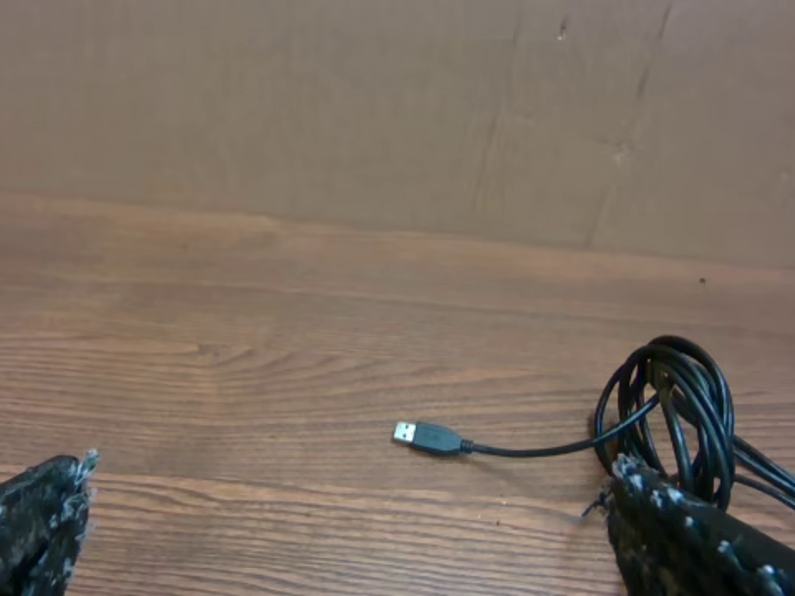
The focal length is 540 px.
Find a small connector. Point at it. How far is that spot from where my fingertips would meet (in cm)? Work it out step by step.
Where the fingertips would meet: at (350, 489), depth: about 9.5 cm
Small connector: at (433, 439), depth: about 32.8 cm
Forward = object depth - fingertip depth = 32.8 - 9.5 = 23.3 cm
Right of the fingertips: about 4.8 cm
Down from the fingertips: about 5.2 cm
Straight-line distance = sqrt(forward^2 + right^2 + down^2) = sqrt(23.3^2 + 4.8^2 + 5.2^2) = 24.4 cm
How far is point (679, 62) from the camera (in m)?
0.541
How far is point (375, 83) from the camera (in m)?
0.548
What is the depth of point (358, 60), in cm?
53.7
